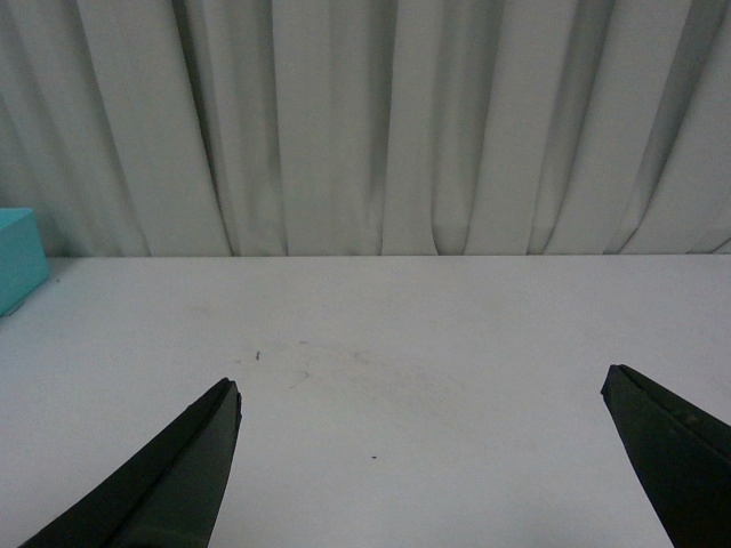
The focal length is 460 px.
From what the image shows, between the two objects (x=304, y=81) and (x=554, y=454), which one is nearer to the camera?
(x=554, y=454)

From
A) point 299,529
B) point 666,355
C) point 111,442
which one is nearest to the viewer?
point 299,529

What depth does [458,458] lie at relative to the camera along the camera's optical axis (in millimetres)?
389

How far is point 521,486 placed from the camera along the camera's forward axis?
0.365m

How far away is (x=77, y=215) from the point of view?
0.633 metres

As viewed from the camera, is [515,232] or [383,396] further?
[515,232]

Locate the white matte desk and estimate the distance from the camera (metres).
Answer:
(377,341), 0.524 metres

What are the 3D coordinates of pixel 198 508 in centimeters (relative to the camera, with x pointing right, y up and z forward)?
(-3.1, -4.2, 8.2)

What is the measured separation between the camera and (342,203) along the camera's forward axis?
0.607 m

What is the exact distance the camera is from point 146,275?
65.2cm

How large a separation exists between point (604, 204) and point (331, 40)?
0.409 metres

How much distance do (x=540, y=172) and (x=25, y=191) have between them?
2.244 feet

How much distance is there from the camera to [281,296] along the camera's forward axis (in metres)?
0.599

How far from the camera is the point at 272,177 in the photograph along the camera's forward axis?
0.597 metres

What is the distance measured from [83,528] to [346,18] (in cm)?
53.0

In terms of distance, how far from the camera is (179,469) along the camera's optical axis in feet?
0.248

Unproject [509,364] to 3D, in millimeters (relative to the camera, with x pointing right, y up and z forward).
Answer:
(156, -92, 491)

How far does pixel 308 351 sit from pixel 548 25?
0.442 meters

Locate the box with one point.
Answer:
(21, 257)
